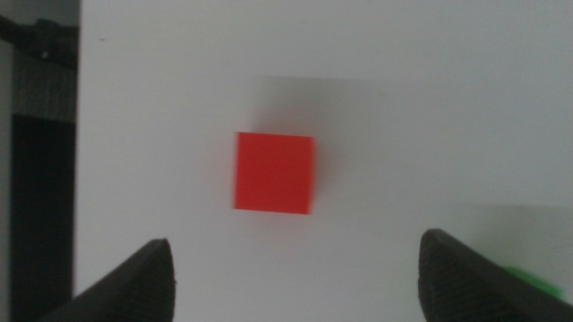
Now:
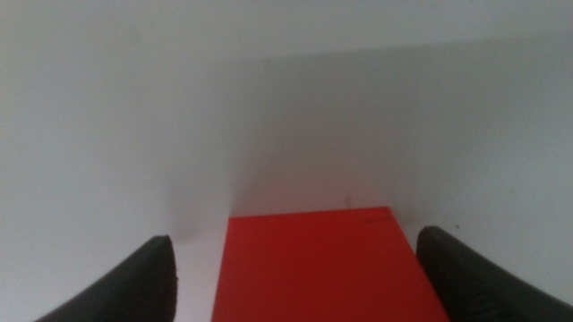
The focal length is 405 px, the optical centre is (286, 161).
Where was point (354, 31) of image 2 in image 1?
[310, 83]
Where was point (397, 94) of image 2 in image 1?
[324, 106]
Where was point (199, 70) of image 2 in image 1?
[256, 88]
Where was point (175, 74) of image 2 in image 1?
[248, 89]
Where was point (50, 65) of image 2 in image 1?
[207, 80]
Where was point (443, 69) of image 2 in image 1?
[341, 100]
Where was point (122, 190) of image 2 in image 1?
[217, 128]
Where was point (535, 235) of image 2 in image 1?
[381, 176]
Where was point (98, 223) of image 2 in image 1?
[205, 140]
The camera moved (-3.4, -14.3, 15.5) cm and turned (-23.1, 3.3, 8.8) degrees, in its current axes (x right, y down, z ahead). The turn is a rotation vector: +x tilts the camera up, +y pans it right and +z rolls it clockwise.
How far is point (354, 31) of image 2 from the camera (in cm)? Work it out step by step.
Match in image 1: (310, 83)
Lens distortion: small
Without the rotation = (310, 83) rotated by (23.1, -3.3, -8.8) degrees = (260, -113)
Parallax in y = -113 - 31 = -144 px
Pixels from centre = -113 - 161 = -274 px
Depth = (focal length * move down - pixels from centre * move ahead) / parallax = (405 * (-14.3) - (-274) * 15.5) / (-144) = (-5791.5 - (-4247)) / (-144) = -1544.5 / (-144) = 10.7 cm
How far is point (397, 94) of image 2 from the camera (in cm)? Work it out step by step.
Match in image 1: (324, 106)
Lens distortion: small
Without the rotation = (324, 106) rotated by (23.1, -3.3, -8.8) degrees = (280, -84)
Parallax in y = -84 - 94 = -178 px
Pixels from centre = -84 - 161 = -245 px
Depth = (focal length * move down - pixels from centre * move ahead) / parallax = (405 * (-14.3) - (-245) * 15.5) / (-178) = (-5791.5 - (-3797.5)) / (-178) = -1994 / (-178) = 11.2 cm
